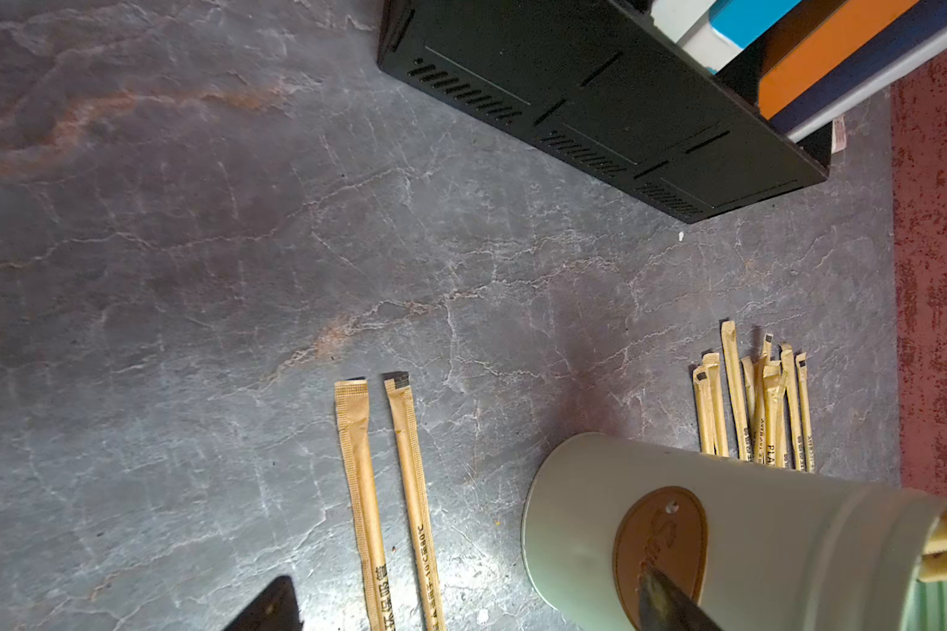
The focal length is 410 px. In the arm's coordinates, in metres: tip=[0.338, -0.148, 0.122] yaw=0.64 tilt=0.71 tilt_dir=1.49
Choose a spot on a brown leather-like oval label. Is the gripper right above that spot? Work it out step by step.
Brown leather-like oval label: at (660, 537)
Spot straight below the gripper: (353, 487)
Gap right in the image: about 0.105 m
Gap up in the image: about -0.015 m
Image right, in the arm's axes = (cos(yaw), sin(yaw)) = (cos(0.64), sin(0.64)) = (0.802, 0.597)
Image up, in the arm's axes = (-sin(yaw), cos(yaw)) = (-0.597, 0.802)
Move = gap right * image right + gap up * image up = 0.105 * (0.802, 0.597) + (-0.015) * (-0.597, 0.802) = (0.093, 0.051) m
Target = tip + move = (0.338, -0.148) + (0.093, 0.051) = (0.431, -0.097) m
Distance to move = sqrt(0.093^2 + 0.051^2) = 0.106 m
Lined up (within 0.02 m)? 0.106 >= 0.02, so no
